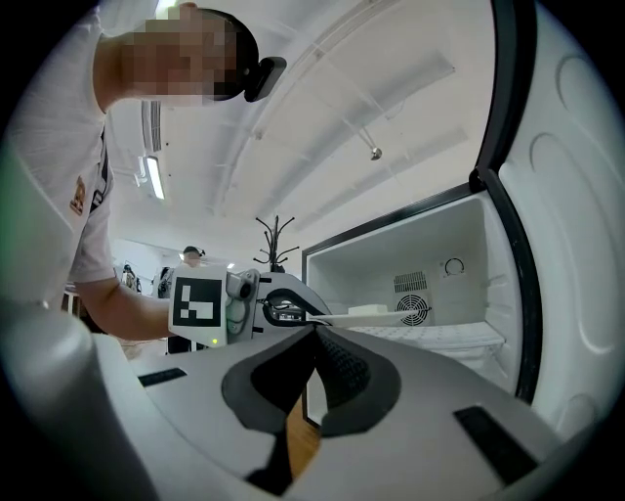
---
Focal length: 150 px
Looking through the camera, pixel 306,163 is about 3.2 metres away.
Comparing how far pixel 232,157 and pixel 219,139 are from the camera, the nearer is pixel 219,139.
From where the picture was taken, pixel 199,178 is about 3.1 metres away.
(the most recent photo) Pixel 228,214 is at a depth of 4.8 metres.
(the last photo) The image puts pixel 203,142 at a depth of 2.3 metres.
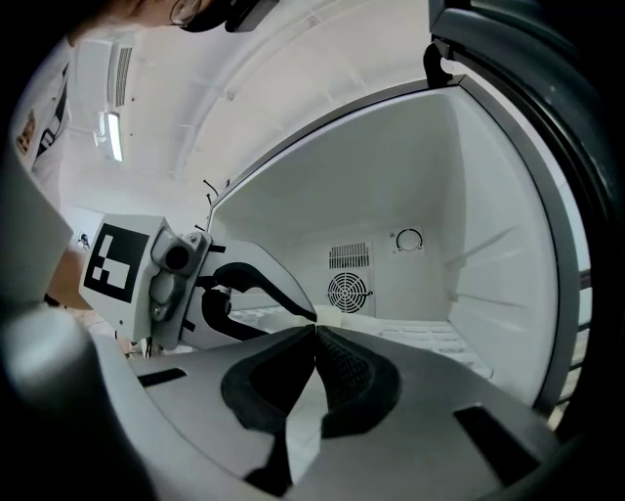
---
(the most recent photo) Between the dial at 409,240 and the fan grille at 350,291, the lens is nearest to the dial.
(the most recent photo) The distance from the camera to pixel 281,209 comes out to 0.3 metres.
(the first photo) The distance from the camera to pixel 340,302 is 0.5 metres.
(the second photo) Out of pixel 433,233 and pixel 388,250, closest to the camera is pixel 433,233.
